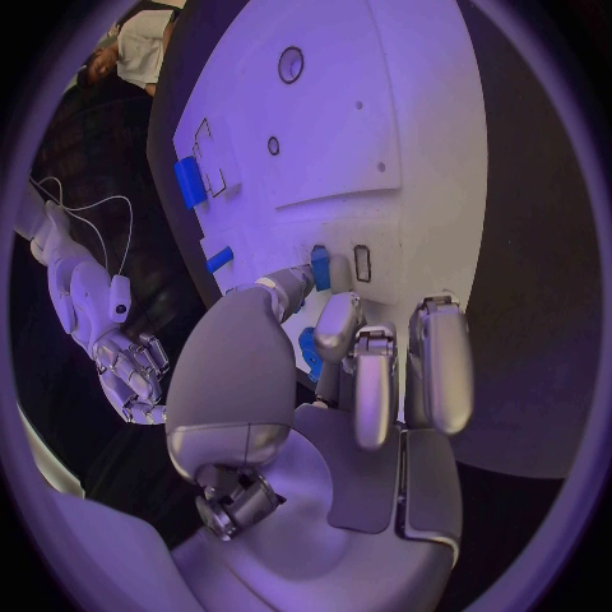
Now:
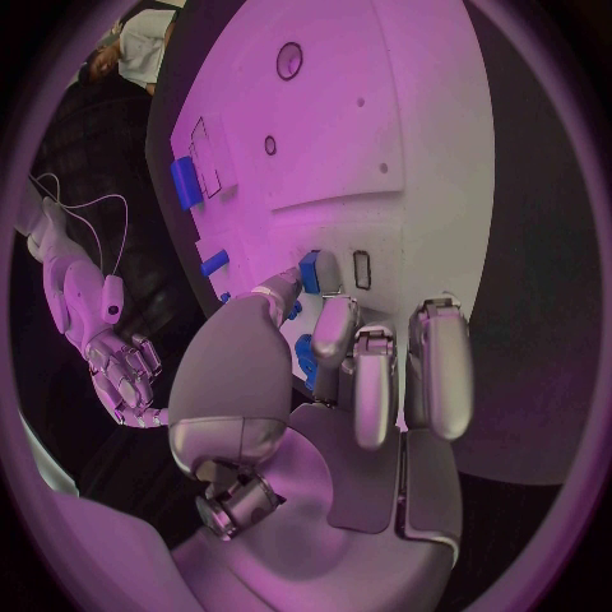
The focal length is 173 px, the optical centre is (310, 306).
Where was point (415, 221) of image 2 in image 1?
[412, 216]
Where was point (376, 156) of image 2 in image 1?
[374, 155]
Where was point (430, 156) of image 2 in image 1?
[425, 155]
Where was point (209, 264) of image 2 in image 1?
[214, 261]
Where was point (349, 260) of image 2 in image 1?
[351, 255]
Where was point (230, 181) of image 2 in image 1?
[234, 180]
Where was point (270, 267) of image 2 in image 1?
[274, 262]
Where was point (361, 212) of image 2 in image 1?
[361, 208]
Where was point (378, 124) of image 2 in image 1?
[375, 125]
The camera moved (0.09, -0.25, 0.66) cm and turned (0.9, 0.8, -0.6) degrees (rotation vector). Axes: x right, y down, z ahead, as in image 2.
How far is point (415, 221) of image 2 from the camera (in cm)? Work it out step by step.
In image 1: (412, 216)
Lens distortion: too large to triangulate
Depth by eye ≈ 8.7 cm
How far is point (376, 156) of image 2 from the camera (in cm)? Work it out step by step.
In image 1: (374, 155)
Lens distortion: too large to triangulate
Depth by eye ≈ 7.7 cm
